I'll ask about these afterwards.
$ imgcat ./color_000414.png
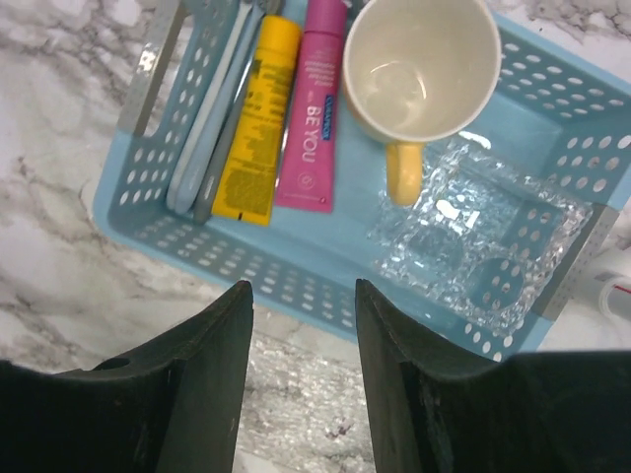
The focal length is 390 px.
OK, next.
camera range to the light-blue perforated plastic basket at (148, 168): 26.0 cm
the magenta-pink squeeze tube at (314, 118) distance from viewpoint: 27.8 cm
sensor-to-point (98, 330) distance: 33.9 cm
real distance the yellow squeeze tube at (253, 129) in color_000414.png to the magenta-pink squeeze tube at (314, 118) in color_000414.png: 4.4 cm
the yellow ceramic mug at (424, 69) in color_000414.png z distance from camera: 27.0 cm
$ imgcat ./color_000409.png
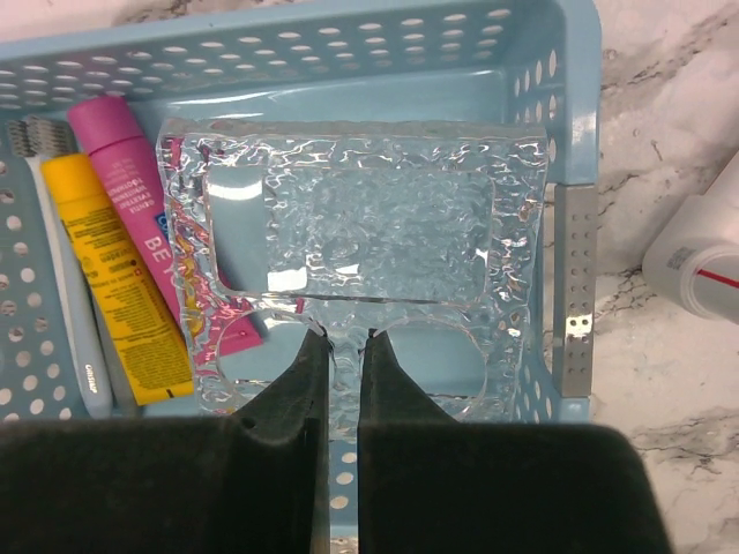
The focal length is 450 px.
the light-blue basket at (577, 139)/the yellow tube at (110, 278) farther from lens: The yellow tube
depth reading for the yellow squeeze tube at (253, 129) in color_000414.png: 28.0 cm
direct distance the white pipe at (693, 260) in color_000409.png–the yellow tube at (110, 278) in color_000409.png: 28.2 cm
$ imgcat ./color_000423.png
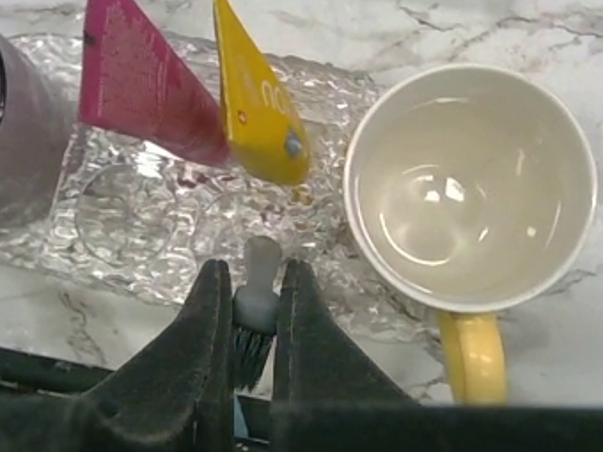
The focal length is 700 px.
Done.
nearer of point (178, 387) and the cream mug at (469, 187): Point (178, 387)
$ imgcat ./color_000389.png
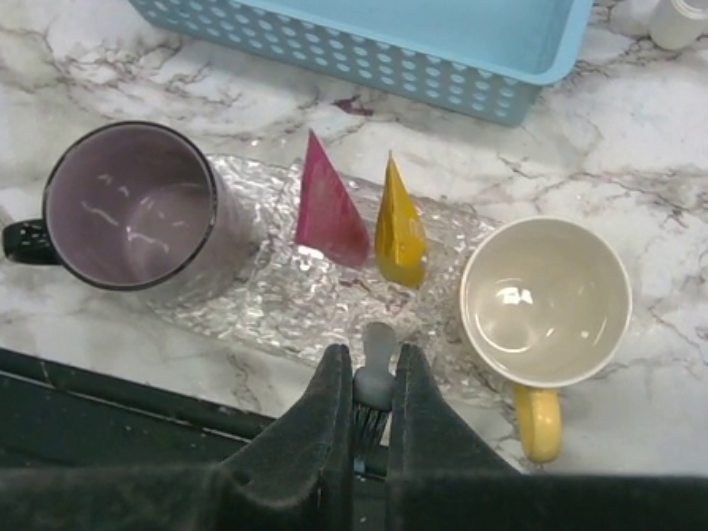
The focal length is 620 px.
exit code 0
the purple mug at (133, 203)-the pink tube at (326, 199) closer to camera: The pink tube
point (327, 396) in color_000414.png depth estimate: 35.3 cm
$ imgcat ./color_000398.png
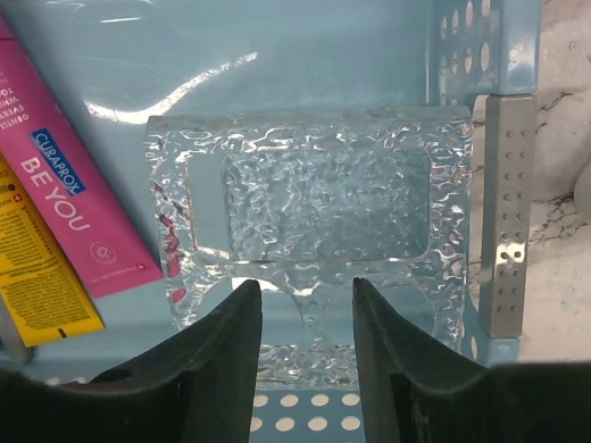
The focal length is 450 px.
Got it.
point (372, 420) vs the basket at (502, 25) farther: The basket at (502, 25)
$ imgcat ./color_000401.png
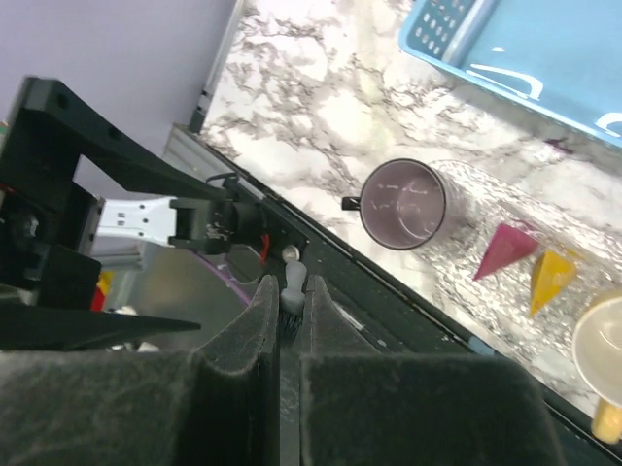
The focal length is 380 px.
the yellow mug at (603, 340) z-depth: 32.6 cm
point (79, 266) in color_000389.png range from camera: 32.5 cm
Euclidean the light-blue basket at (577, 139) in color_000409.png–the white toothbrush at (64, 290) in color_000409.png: 28.6 cm
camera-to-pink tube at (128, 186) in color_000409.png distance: 22.4 cm
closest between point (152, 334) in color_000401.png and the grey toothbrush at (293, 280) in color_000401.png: The grey toothbrush at (293, 280) in color_000401.png
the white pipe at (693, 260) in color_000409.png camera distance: 18.7 cm
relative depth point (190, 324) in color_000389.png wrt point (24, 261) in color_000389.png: 5.3 cm
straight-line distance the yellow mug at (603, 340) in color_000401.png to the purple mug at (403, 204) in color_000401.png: 22.9 cm
